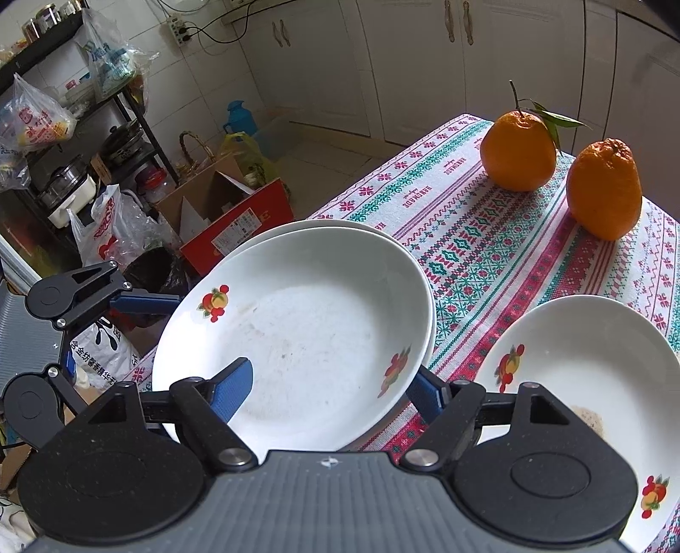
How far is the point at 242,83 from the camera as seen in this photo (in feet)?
4.681

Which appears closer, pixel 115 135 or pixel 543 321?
pixel 543 321

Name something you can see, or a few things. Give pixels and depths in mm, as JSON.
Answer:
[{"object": "table", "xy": [489, 238], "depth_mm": 244}]

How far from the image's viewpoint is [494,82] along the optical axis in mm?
688

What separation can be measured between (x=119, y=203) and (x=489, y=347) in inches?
44.03

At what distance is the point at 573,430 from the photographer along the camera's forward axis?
54 mm

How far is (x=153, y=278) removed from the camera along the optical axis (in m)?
0.916

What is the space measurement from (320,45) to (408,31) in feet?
1.437

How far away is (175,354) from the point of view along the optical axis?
0.180m

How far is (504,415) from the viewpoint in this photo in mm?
81

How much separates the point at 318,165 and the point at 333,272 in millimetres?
1349

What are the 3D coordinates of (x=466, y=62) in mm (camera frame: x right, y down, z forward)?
(414, -692, 699)

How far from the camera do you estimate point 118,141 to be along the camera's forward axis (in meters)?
1.031

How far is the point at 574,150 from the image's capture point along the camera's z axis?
0.644 metres

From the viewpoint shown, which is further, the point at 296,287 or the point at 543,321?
the point at 296,287

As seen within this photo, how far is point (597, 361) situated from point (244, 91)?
6.146ft

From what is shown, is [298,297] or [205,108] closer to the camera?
[298,297]

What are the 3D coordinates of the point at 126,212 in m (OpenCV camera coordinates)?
(-0.694, -0.274, 0.902)
